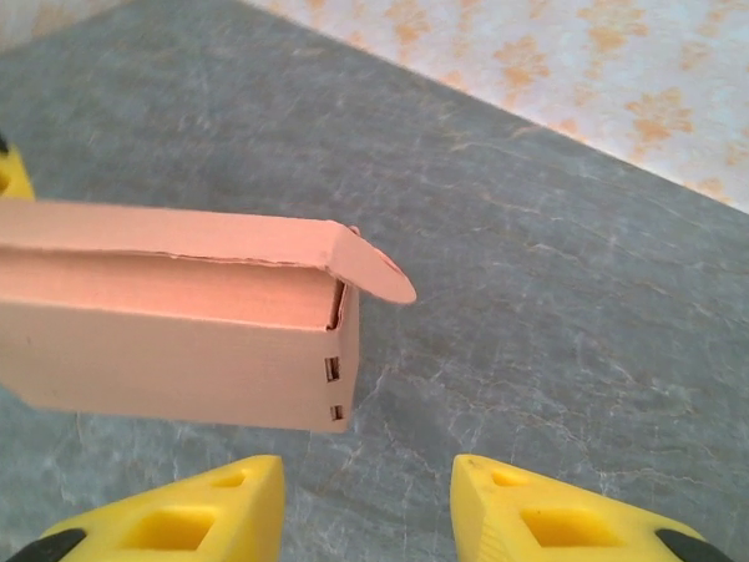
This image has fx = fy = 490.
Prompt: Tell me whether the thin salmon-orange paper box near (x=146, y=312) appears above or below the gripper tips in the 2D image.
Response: above

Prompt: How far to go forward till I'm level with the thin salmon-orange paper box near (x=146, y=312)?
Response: 0.059 meters

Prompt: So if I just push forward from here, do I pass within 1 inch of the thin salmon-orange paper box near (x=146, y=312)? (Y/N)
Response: N

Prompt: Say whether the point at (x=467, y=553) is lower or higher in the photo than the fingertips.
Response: lower

